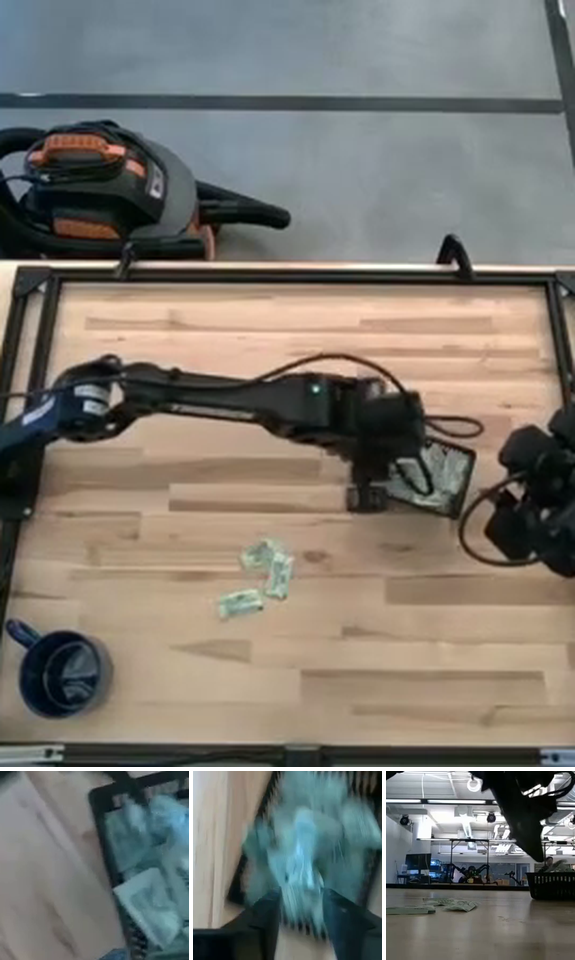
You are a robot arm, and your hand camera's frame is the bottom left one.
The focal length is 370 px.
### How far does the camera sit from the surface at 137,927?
The depth is 0.26 m.

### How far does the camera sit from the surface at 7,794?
The depth is 0.37 m.

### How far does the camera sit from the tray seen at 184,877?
The depth is 0.27 m.

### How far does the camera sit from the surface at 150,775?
The depth is 0.29 m.

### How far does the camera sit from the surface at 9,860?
The depth is 0.35 m.

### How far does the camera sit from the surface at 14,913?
The depth is 0.33 m.

